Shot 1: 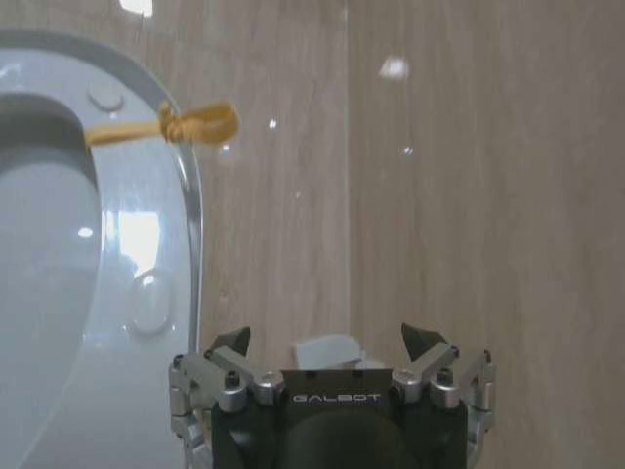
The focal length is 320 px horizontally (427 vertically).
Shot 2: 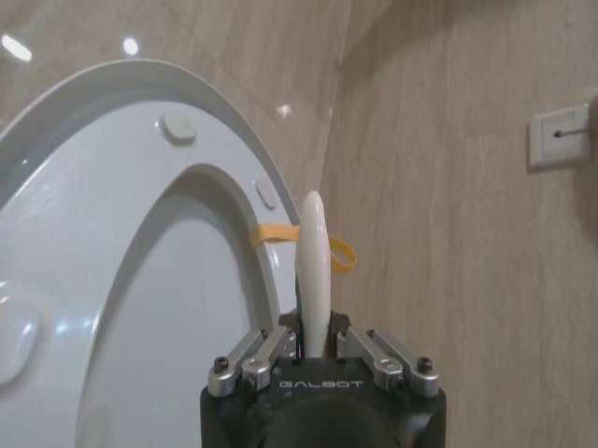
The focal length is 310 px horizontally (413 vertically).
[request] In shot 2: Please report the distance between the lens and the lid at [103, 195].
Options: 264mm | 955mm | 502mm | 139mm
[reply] 264mm
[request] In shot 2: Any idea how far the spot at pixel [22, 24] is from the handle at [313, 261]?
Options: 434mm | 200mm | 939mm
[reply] 434mm
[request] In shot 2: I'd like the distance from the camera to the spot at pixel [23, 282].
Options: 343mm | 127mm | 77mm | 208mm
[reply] 208mm
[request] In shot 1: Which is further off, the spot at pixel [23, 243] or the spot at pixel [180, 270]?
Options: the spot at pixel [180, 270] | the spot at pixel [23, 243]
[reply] the spot at pixel [23, 243]
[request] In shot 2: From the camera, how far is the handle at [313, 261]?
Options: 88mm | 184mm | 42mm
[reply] 184mm
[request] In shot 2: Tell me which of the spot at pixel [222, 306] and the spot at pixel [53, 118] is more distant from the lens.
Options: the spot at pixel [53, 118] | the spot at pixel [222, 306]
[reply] the spot at pixel [222, 306]
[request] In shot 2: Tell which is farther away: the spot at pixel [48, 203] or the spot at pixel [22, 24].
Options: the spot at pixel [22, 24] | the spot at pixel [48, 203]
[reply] the spot at pixel [22, 24]
